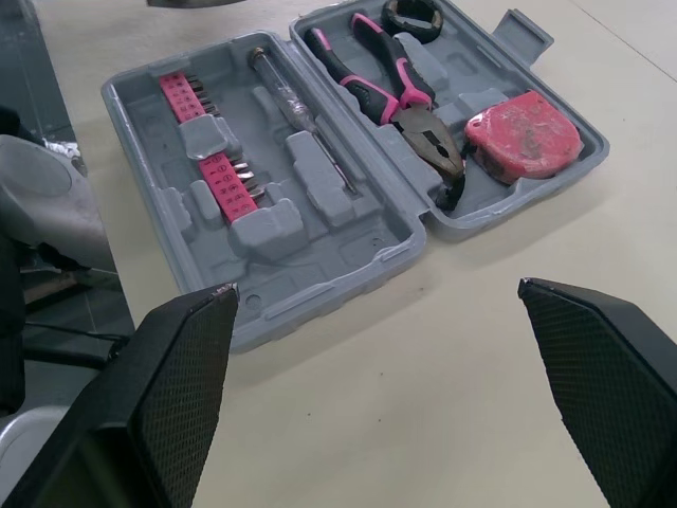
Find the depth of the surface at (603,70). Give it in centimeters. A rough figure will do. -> The camera is 31 centimeters from the surface at (603,70).
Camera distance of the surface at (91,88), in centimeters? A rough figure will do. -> Close to 28 centimeters.
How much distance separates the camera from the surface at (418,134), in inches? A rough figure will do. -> Roughly 10 inches from the viewpoint.
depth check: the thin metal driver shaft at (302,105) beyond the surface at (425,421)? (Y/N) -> Y
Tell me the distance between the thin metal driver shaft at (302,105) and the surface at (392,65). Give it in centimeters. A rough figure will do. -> Somewhere around 7 centimeters.
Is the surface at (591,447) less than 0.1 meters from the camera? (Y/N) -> Y
